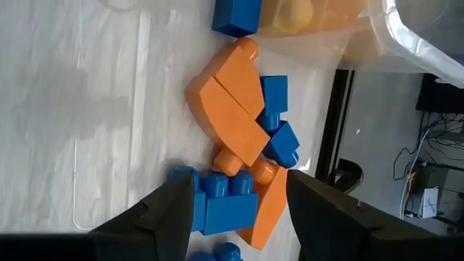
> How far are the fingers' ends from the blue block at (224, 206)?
~15.3 cm
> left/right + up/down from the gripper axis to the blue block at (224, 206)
0.2 cm to the left, then 9.5 cm down
